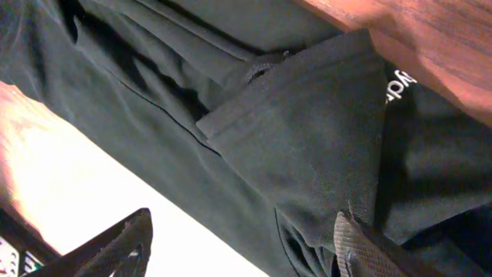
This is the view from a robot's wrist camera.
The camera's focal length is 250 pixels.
If the end effector should aim straight at the black cloth located at (308, 146), what in-plane move is needed (millimeters)?
right 38 millimeters, up 4 millimeters
Quick one: gripper-relative move to the small white logo located at (398, 83), all three components (millimeters)?
right 97 millimeters, up 37 millimeters, forward 85 millimeters
How far ahead, along the approach direction, is the black cloth located at (308, 146) from the gripper fingers (millimeters)?
61 millimeters
